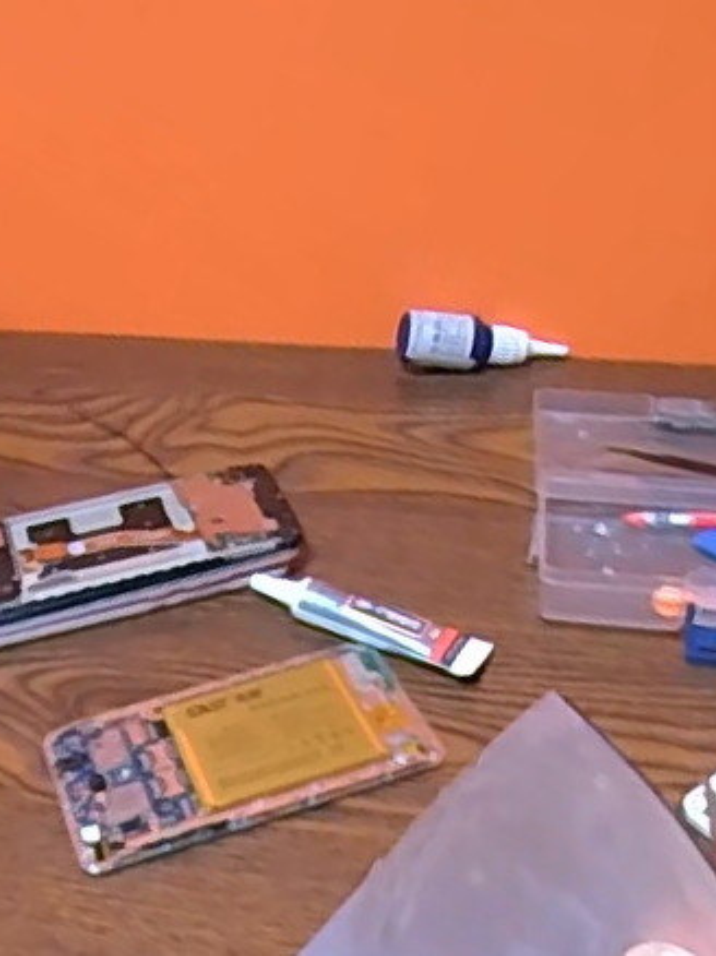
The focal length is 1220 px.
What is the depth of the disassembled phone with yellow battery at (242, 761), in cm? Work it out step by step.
Edges: (61, 815), (414, 702)
Physical size: about 14.3 cm
Apparent size = sqrt((414 - 61)^2 + (815 - 702)^2) = 371 px
Depth = focal length * physical size / apparent size = 1220 * 14.3 / 371 = 47.0 cm
